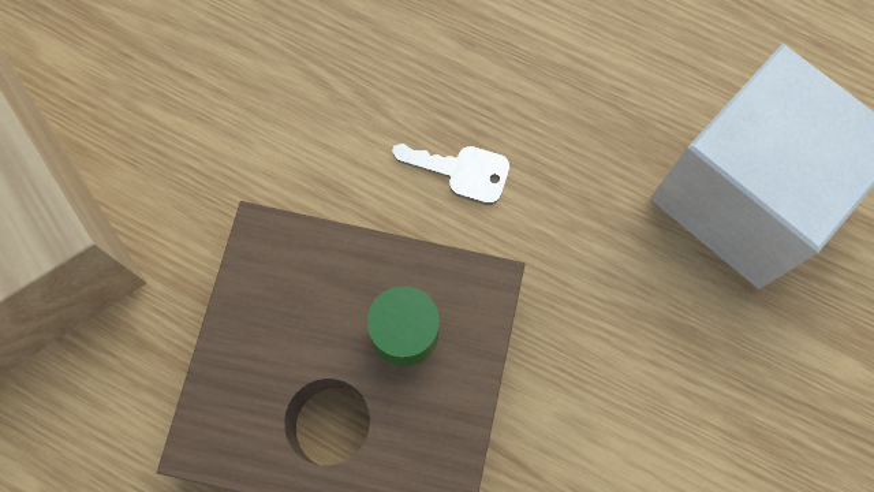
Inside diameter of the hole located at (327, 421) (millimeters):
28mm
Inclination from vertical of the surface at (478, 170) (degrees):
90 degrees
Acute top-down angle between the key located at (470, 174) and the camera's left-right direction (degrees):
18 degrees
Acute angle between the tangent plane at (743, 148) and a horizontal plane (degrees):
0 degrees
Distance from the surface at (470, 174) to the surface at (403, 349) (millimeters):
87mm
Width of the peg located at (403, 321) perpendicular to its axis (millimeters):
22mm
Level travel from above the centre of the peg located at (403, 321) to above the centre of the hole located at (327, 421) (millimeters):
38mm
